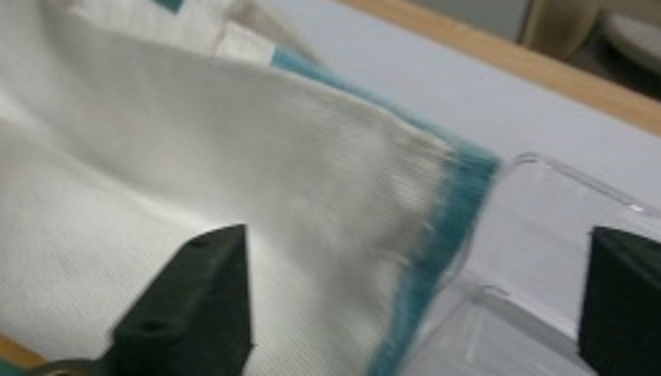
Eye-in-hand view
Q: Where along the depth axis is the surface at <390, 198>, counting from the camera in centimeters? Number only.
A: 10.6
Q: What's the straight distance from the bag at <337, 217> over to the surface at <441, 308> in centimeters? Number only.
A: 15.8
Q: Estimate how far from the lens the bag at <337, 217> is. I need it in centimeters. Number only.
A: 11.5
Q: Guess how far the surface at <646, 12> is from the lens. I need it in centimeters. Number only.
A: 127.9
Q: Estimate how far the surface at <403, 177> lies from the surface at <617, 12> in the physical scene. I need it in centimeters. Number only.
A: 143.4
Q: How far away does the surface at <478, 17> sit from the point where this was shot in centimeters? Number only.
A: 151.9
